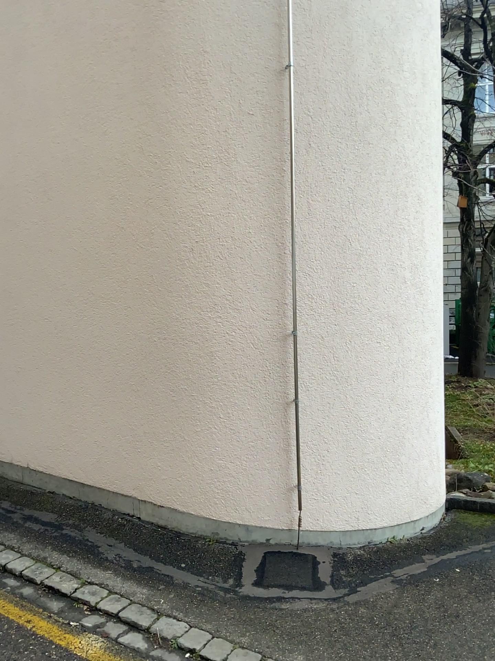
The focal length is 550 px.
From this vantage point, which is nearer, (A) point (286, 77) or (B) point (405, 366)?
(A) point (286, 77)

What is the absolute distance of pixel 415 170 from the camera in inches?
141

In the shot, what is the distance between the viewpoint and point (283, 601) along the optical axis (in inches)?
109

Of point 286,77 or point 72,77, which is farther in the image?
point 72,77

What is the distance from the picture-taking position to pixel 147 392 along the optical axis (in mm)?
3477

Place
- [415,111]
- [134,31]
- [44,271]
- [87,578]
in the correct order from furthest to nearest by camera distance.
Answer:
[44,271] → [415,111] → [134,31] → [87,578]

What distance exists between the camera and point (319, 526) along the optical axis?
11.0ft

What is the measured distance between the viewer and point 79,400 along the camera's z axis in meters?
3.78

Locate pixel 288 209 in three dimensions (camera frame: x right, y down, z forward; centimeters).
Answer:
(24, -66, 316)

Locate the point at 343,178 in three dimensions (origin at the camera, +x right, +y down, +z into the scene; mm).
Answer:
(572, -858, 3250)

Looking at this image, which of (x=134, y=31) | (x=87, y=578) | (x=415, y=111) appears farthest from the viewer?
(x=415, y=111)

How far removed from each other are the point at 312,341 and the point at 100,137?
6.10 ft

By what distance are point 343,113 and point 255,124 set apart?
531mm

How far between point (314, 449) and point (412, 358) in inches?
36.4

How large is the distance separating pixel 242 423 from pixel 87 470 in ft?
4.14

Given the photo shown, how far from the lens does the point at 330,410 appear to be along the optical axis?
3293 mm

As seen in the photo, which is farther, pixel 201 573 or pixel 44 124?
pixel 44 124

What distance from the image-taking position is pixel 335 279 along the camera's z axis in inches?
128

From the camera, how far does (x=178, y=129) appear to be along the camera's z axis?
127 inches

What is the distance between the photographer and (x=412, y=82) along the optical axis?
139 inches

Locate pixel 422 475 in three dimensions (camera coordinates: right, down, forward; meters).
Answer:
(1.20, 1.03, 3.72)

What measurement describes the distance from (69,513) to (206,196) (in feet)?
7.44

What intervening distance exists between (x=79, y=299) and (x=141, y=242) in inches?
25.9
